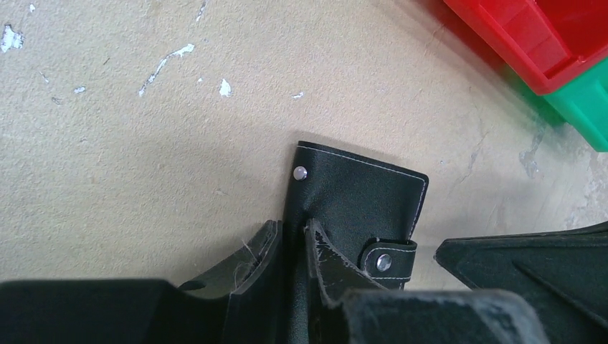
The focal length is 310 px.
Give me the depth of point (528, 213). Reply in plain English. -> 27.9 centimetres from the camera.
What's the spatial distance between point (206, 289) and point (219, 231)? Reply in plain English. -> Close to 7.6 centimetres.
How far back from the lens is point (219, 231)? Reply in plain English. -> That's 14.1 centimetres.
